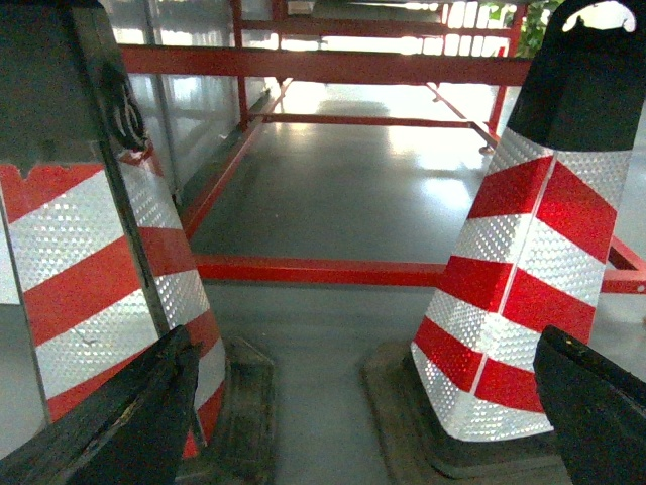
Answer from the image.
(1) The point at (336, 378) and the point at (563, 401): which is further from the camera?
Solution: the point at (336, 378)
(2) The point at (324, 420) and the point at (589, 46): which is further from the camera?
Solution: the point at (324, 420)
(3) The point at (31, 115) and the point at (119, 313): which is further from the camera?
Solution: the point at (119, 313)
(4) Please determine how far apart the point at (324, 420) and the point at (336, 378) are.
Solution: 9.7 centimetres
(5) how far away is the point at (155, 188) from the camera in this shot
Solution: 44.3 centimetres
